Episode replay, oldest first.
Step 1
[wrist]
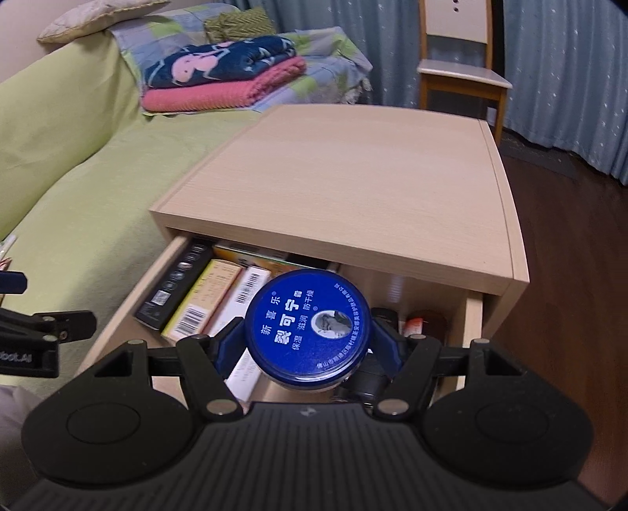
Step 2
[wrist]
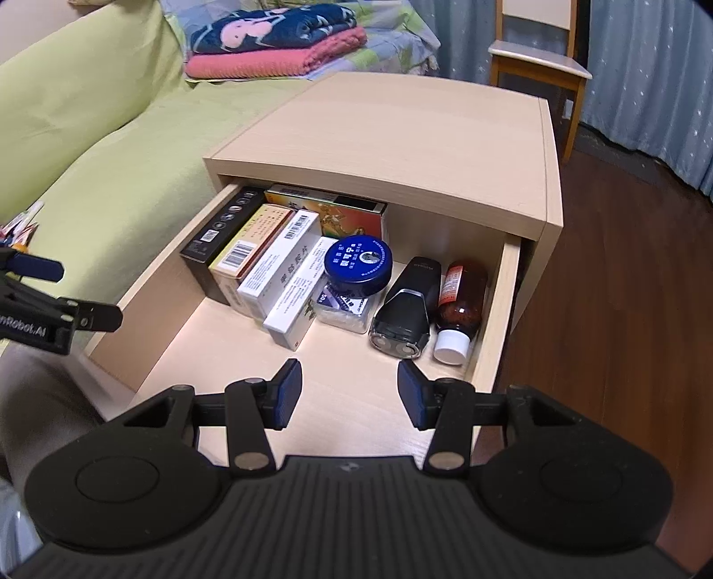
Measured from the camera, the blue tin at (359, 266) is 0.319 m away.
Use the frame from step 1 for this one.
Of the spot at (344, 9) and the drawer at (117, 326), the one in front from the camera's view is the drawer at (117, 326).
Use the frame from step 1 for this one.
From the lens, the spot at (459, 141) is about 0.350 m away.
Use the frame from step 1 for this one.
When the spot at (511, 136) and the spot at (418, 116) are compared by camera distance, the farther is the spot at (511, 136).
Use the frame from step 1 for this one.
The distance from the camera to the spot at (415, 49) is 1.313 m.
